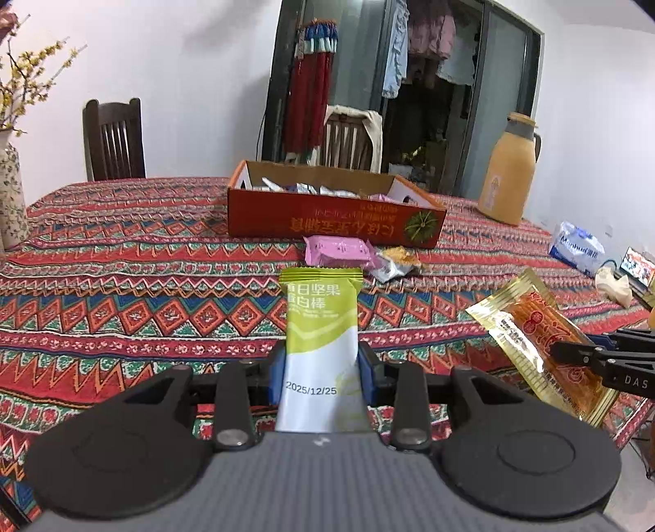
**dist the spot at pixel (x=499, y=370) to the pink packet at (x=338, y=249)? Report lengths in cm.**
23.0

**At which pixel can you see a green-and-white nut bar wrapper, and how far away, in cm?**
(x=320, y=327), 15.3 centimeters

**Please report how much more distance separates the camera from the spot at pixel (x=205, y=54) than from the spot at pixel (x=543, y=264). Report lengths in cm.**
92.7

**how about the orange cardboard box at (x=336, y=219), is it farther than 70 centimeters from the camera**
Nope

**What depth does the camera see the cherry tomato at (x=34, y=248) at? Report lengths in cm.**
Not visible

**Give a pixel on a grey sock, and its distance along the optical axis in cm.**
Grey sock not found

